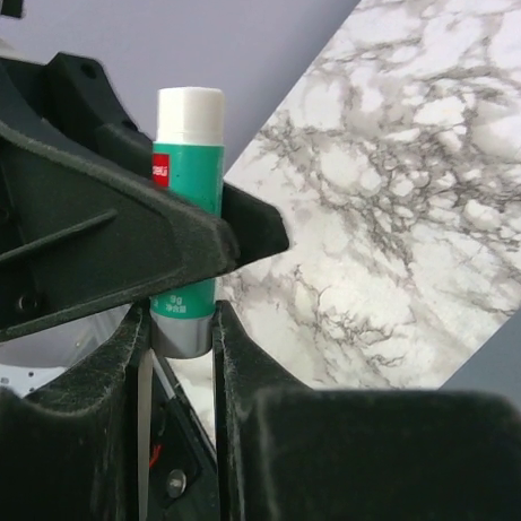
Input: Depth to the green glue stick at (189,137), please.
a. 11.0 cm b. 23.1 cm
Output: a. 11.0 cm
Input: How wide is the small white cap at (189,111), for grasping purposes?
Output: 1.6 cm
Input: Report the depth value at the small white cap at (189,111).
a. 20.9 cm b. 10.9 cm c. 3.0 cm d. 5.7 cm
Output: b. 10.9 cm
